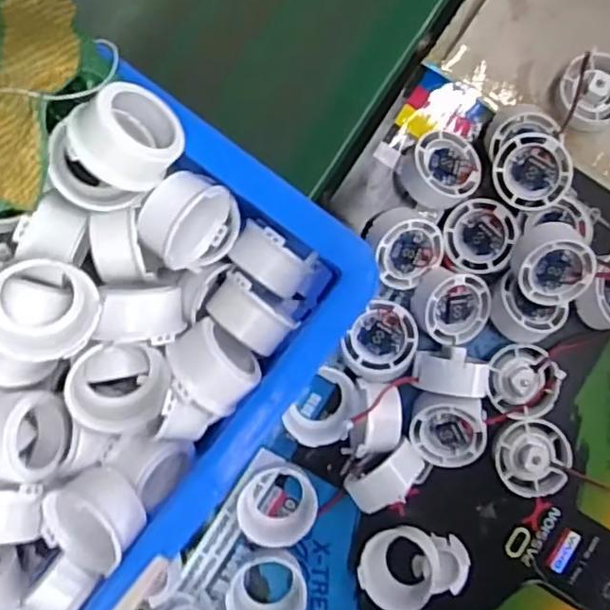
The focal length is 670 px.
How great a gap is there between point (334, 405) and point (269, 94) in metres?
0.24

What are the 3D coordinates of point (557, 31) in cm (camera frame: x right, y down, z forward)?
(19.7, -21.4, 48.1)

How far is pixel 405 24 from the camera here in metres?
0.50

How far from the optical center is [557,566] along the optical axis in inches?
19.16

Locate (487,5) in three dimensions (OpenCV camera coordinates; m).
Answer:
(0.142, -0.233, 0.485)

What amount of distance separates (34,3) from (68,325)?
0.547ft

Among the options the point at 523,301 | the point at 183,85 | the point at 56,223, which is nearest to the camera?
the point at 56,223

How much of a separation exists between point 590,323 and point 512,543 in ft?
0.57

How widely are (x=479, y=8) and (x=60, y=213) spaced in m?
0.34

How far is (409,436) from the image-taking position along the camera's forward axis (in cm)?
47.8

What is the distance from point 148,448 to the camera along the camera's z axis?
16.13 inches

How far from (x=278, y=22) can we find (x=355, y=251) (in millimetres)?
230

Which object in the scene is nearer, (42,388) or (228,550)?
(42,388)

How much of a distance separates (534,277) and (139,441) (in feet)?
0.89

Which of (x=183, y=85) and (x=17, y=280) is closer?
(x=17, y=280)

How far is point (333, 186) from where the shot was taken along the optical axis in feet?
1.63

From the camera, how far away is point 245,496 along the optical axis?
503 mm

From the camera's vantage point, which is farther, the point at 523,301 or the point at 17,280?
the point at 523,301

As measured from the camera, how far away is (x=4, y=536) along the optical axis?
39.7 centimetres

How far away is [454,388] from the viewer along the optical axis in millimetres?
452

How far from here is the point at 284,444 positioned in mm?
512

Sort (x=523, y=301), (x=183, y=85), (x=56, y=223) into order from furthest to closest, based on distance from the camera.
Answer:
(x=183, y=85), (x=523, y=301), (x=56, y=223)

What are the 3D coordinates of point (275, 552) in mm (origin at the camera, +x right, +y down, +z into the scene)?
(-18, 178, 508)
